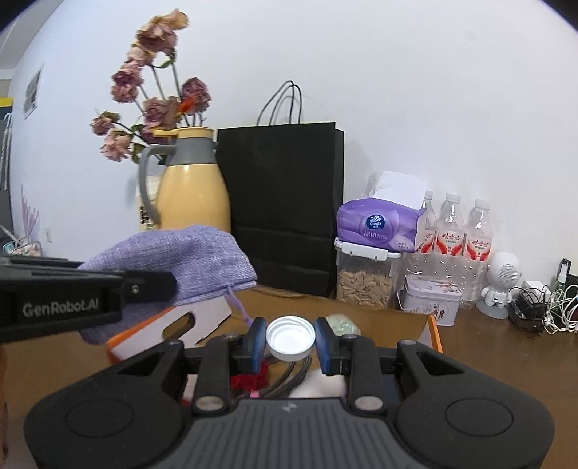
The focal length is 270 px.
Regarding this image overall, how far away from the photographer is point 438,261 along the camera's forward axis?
47.7 cm

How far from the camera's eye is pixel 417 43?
43.2cm

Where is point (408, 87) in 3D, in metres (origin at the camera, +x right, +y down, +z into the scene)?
(0.247, -0.316, 0.469)

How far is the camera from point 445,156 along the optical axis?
1.553ft

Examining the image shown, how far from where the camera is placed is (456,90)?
43.0 cm

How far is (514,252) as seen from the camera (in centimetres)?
44.8

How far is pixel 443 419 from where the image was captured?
4.2 cm

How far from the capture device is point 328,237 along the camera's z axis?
1.560ft

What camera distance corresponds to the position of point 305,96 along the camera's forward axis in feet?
1.803

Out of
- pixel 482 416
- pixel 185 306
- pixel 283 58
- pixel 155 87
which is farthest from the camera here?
pixel 155 87

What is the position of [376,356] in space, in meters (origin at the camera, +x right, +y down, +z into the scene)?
(0.028, 0.039, 0.078)

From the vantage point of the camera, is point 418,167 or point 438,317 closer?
point 438,317

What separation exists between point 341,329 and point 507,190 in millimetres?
471

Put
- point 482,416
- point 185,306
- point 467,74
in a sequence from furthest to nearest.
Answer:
point 467,74
point 185,306
point 482,416

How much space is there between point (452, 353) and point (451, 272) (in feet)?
0.618

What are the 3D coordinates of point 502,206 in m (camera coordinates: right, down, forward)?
(0.453, -0.073, 0.444)

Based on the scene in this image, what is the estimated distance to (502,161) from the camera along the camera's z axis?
1.396 feet

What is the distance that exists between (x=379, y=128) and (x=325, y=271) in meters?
0.313

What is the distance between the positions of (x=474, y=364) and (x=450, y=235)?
25.0cm

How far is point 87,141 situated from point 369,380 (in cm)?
124.5

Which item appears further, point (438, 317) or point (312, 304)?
point (438, 317)

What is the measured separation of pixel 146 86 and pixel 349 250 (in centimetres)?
78.1
